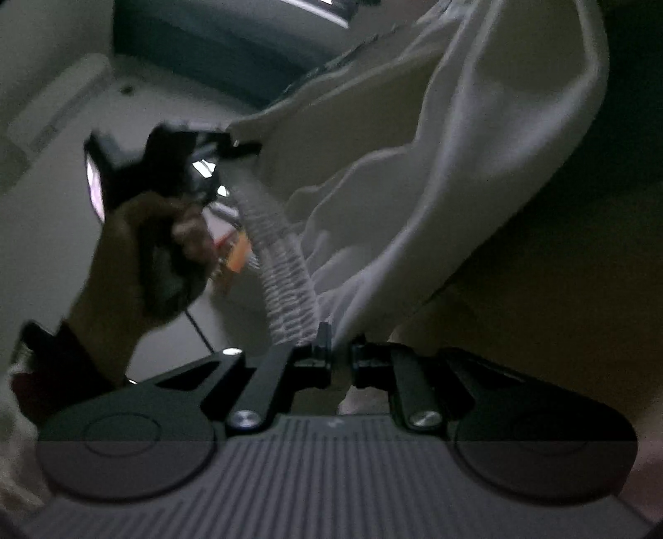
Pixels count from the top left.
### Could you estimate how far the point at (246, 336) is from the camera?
approx. 1.38 metres

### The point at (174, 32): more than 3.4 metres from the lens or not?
no

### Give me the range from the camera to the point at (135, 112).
approx. 1.49 metres

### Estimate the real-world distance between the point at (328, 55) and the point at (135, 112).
approx. 1.26 metres

